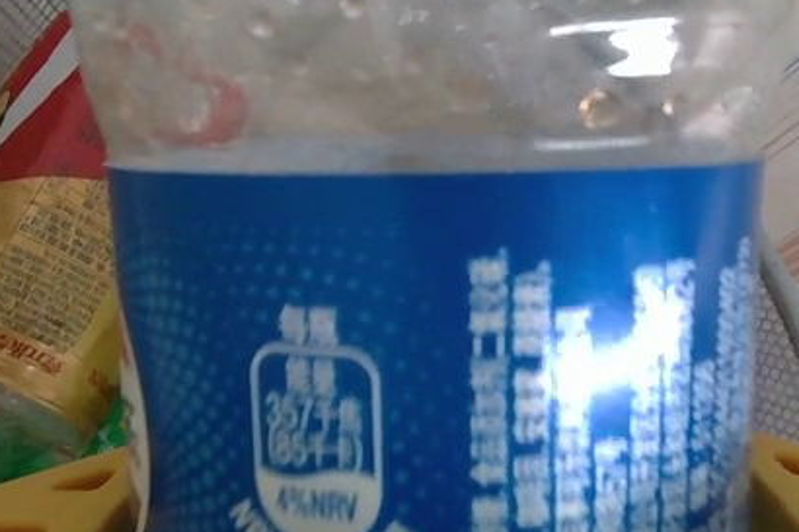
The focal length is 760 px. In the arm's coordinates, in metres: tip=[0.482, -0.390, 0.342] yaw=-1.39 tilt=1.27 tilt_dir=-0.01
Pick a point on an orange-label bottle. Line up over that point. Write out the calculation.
Orange-label bottle: pixel (4, 246)
Spot straight below the gripper: (439, 469)
Offset right in the picture ≈ -0.060 m
Offset up in the picture ≈ 0.056 m
Picture right, in the arm's axes = (cos(yaw), sin(yaw)) = (cos(-1.39), sin(-1.39)) = (0.180, -0.984)
Picture up, in the arm's axes = (-sin(yaw), cos(yaw)) = (0.984, 0.180)
Move = offset right × picture right + offset up × picture up = -0.060 × (0.180, -0.984) + 0.056 × (0.984, 0.180) = (0.044, 0.069) m
Goal = tip + move = (0.482, -0.390) + (0.044, 0.069) = (0.526, -0.321) m
Length of the move = √(0.044² + 0.069²) = 0.082 m
Lined up to begin with (within 0.02 m)? 0.082 ≥ 0.02, so no
